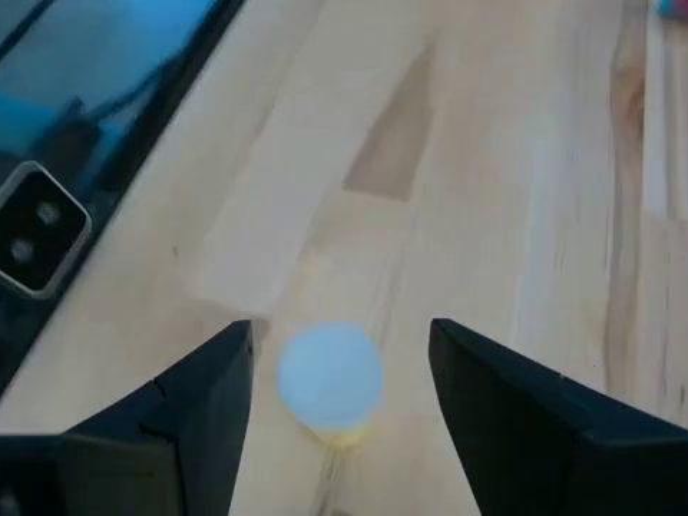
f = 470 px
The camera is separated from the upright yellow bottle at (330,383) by 11 centimeters.
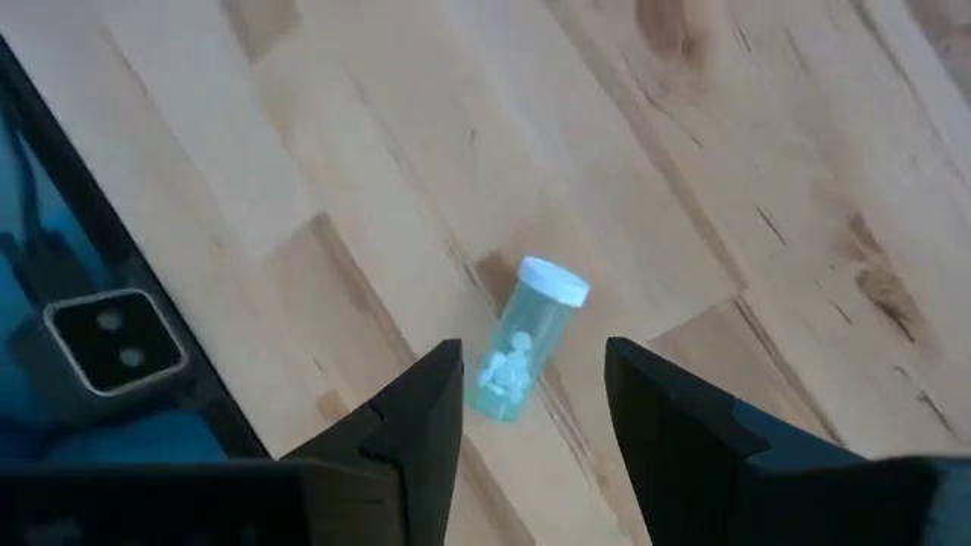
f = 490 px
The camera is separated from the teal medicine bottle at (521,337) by 19 centimeters.
